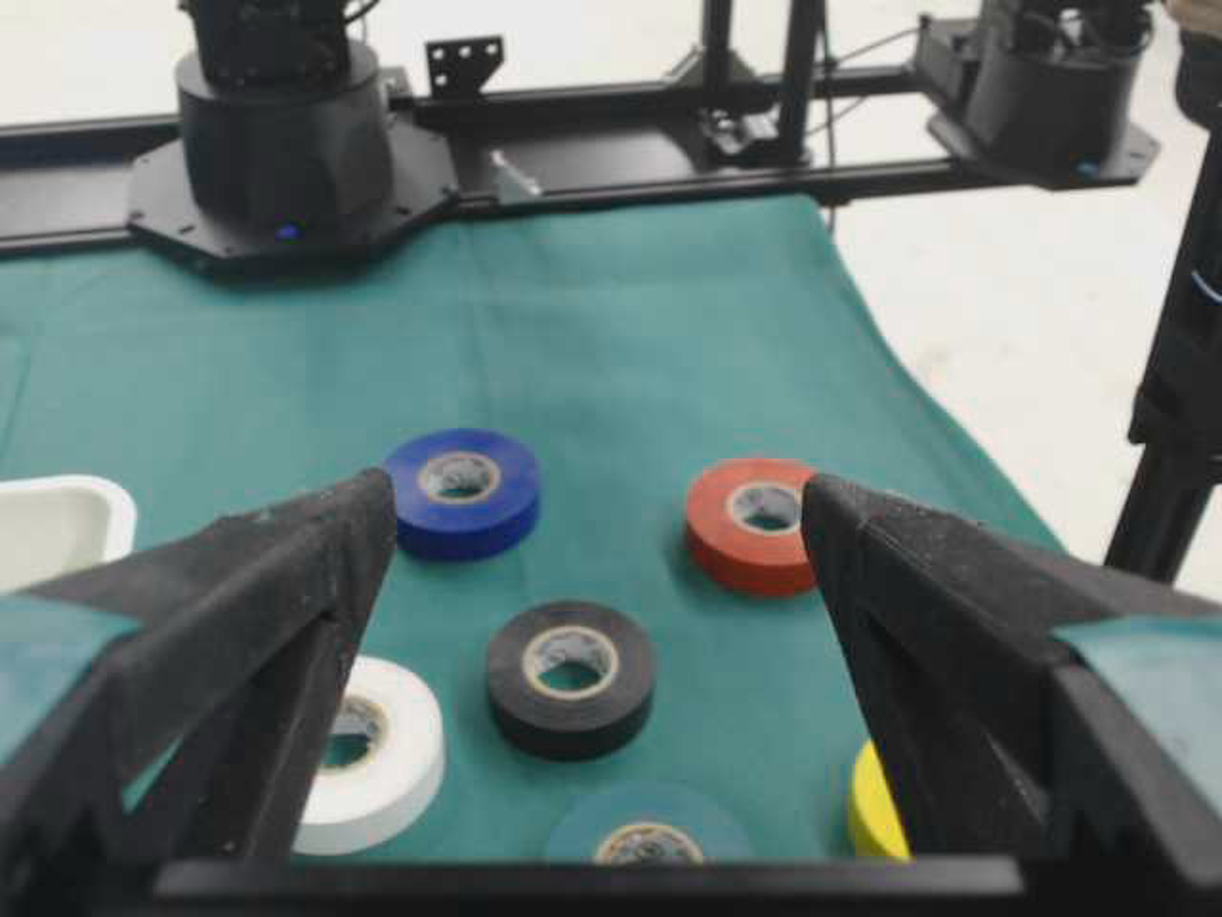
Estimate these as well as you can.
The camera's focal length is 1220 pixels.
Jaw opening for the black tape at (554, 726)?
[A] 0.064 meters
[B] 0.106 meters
A
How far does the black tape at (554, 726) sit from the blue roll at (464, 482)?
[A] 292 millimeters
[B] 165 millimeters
B
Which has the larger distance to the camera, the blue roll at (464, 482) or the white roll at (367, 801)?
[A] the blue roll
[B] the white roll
A
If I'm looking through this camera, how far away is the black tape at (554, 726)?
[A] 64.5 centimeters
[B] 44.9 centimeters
B
